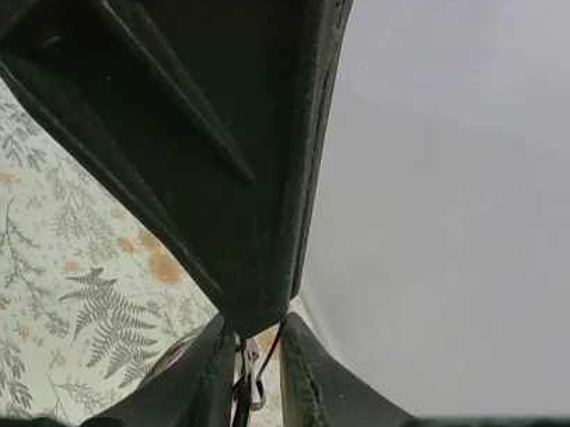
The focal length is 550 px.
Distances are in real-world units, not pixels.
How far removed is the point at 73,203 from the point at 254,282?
539 mm

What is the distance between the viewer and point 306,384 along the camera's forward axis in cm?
9.3

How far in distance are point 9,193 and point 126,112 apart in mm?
510

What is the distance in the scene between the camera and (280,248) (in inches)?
4.57

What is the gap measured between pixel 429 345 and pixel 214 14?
0.685m

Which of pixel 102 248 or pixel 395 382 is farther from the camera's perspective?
pixel 395 382

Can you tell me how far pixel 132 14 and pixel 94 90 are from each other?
18 millimetres

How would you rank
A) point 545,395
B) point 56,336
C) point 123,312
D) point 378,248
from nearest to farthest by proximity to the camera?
point 56,336 < point 123,312 < point 545,395 < point 378,248

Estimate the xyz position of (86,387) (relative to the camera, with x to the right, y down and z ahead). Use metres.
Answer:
(-0.183, 0.160, 0.486)

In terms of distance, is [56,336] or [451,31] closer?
[56,336]

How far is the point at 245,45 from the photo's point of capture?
0.103 meters

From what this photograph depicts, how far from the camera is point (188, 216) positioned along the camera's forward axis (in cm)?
11.6

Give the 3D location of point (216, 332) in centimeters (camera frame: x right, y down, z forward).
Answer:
(-1.6, 2.7, 12.2)

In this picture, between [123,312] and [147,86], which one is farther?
[123,312]

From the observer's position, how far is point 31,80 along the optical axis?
0.102 metres

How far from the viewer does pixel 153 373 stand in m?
0.548

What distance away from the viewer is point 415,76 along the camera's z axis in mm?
759

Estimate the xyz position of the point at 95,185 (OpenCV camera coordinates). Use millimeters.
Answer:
(-225, -33, 647)

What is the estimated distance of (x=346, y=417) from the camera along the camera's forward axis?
0.251ft

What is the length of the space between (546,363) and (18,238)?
1.950 ft

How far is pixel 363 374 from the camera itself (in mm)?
778

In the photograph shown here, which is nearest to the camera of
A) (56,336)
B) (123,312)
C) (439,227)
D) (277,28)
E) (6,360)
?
(277,28)

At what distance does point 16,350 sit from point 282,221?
1.425 feet
